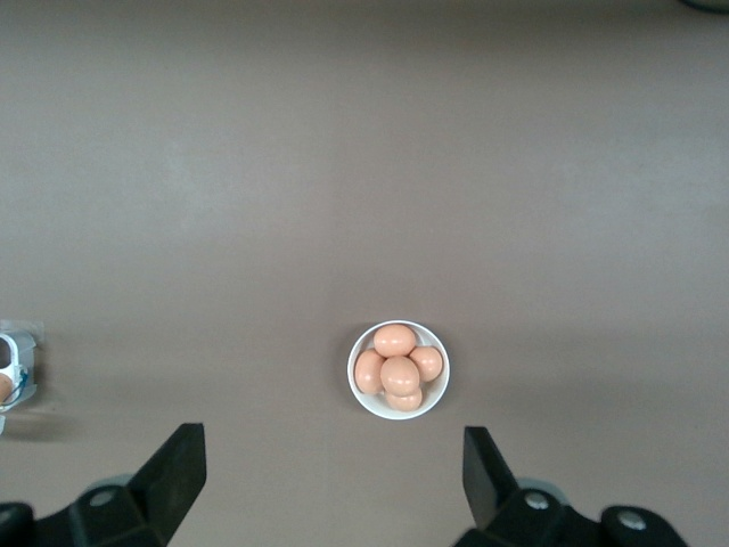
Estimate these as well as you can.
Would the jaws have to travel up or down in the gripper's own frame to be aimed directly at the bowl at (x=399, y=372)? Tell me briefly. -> It's down in the gripper's frame.
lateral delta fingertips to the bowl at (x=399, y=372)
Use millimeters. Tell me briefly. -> That's 49 millimetres right.
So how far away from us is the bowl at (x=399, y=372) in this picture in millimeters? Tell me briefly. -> Maybe 492 millimetres.
